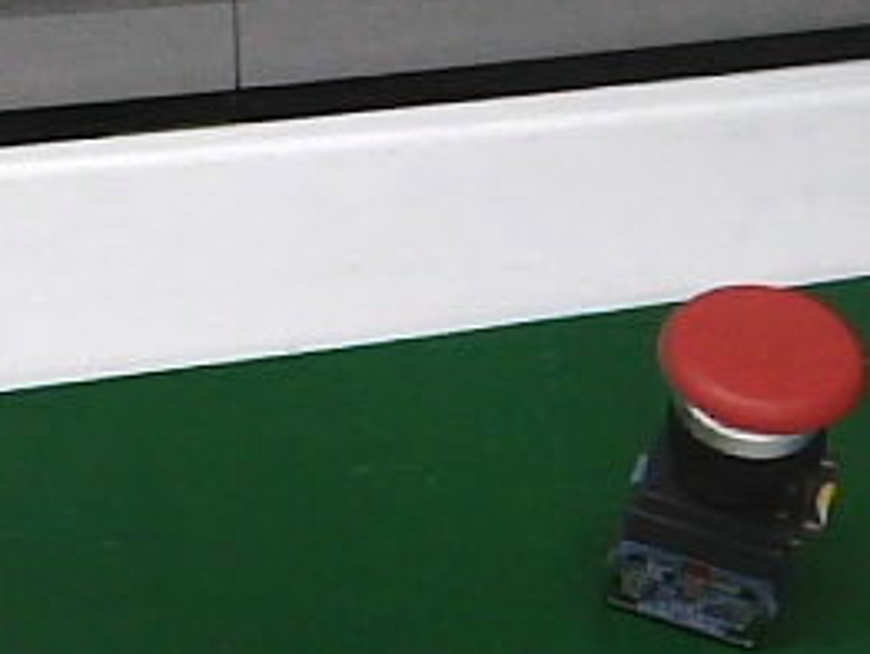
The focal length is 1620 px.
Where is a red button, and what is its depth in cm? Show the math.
Pixel: (758, 356)
Endpoints: (662, 360), (865, 360)
Span in pixels = 865 − 662 = 203 px
Real span ≈ 3.7 cm
Distance from the camera = focal length × real span / span in pixels = 1620 × 3.7 / 203 = 29.5 cm
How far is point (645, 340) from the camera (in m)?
0.415
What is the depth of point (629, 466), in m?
0.388
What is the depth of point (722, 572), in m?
0.336
